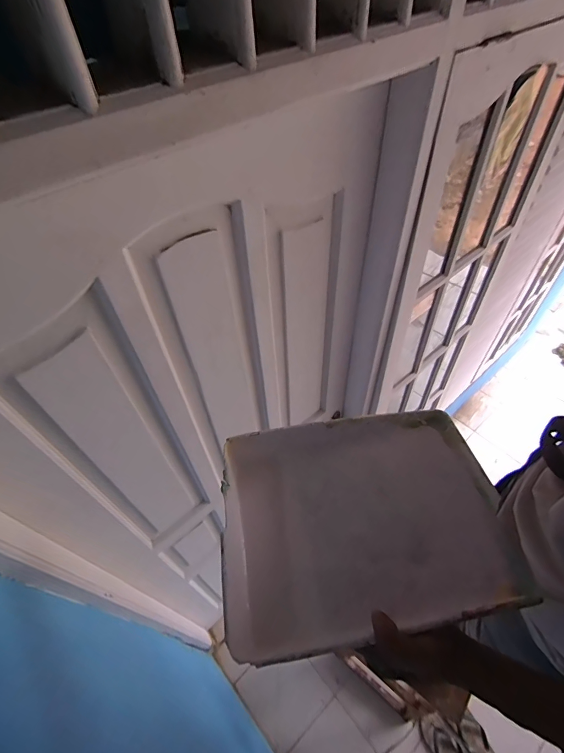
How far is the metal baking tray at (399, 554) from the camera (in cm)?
50.6
